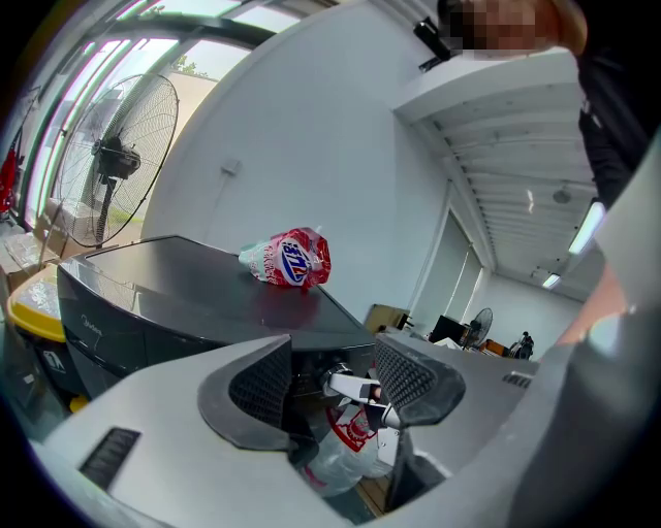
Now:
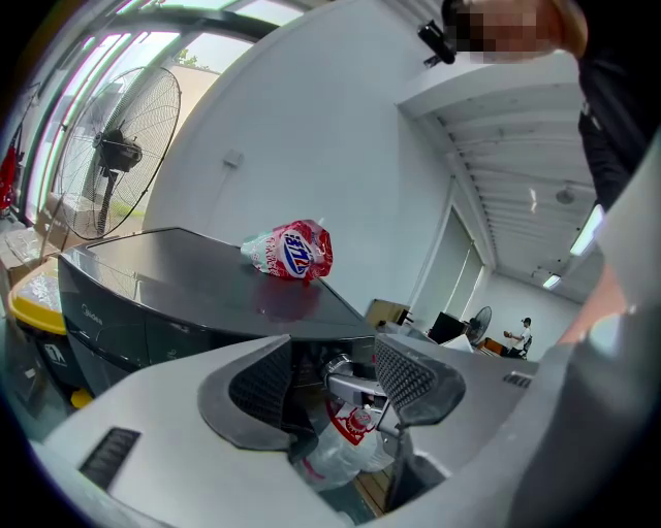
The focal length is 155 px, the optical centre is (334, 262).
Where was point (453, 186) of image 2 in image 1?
[450, 189]
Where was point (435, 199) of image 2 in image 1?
[432, 203]
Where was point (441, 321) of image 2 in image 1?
[441, 324]
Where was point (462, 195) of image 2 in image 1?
[459, 198]
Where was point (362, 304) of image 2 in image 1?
[361, 311]
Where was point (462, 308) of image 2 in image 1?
[462, 311]
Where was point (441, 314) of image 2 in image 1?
[441, 317]
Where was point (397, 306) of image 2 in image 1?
[397, 311]
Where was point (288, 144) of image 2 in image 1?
[285, 152]
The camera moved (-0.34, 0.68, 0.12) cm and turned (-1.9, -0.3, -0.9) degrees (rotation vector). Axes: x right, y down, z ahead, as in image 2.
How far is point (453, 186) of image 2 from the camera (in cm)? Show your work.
In image 1: (450, 189)
Lens distortion: too large to triangulate
Depth by eye ≈ 157.9 cm
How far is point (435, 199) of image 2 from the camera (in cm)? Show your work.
In image 1: (432, 203)
Lens distortion: too large to triangulate
Depth by eye ≈ 148.3 cm
